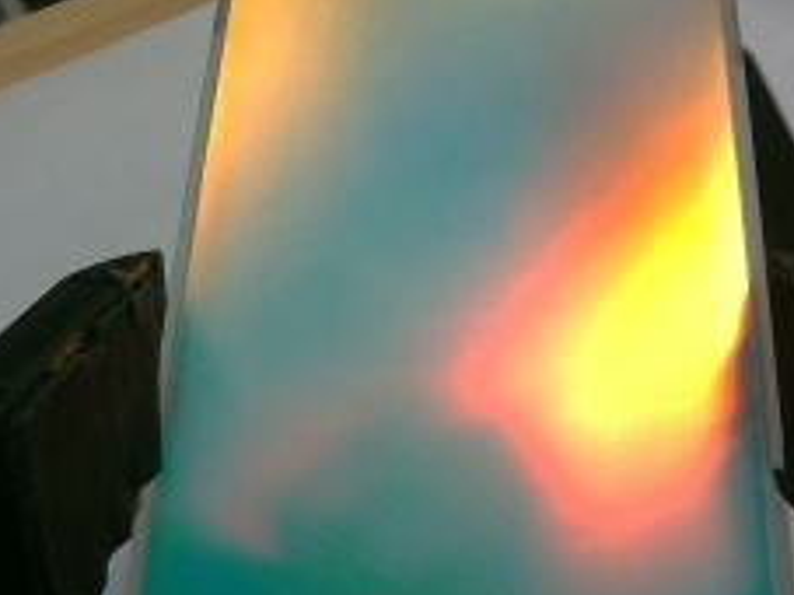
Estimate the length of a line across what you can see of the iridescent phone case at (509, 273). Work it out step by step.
Physical span ≈ 6.5 cm
Opposite edges: (176, 273), (760, 273)
Span in pixels = 760 - 176 = 584 px
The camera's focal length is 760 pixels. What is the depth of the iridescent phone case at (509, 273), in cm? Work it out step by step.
Depth = focal length · physical span / span in pixels = 760 · 6.5 / 584 = 8.5 cm
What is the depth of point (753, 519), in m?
0.081
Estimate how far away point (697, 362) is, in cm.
8.3
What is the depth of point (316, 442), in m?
0.082
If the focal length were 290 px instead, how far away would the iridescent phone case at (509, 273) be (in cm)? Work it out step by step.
Depth = focal length · physical span / span in pixels = 290 · 6.5 / 584 = 3.2 cm
